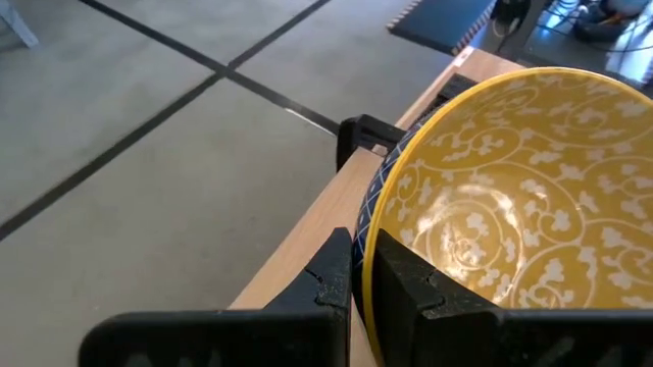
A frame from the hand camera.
Camera distance of the spot at (398, 289) (cm)? Roughly is fine.
Approx. 7cm
Find the distance between the spot at (31, 325) and the camera. (in cm) Roughly is fine.
Approx. 101cm
From the camera's point of view, which is nearer: the spot at (595, 177) or the spot at (174, 101)?
The spot at (595, 177)
Kindly provide the distance between the spot at (302, 164) and the spot at (546, 319). (in cm) Roughly is fine.
Approx. 140cm
Need depth of the spot at (302, 164) from the camera. (in cm) Roughly is fine.
Approx. 142cm
Work out how far the spot at (546, 319) is from the camera's viewpoint. (in cm) Roughly is fine.
Approx. 3cm
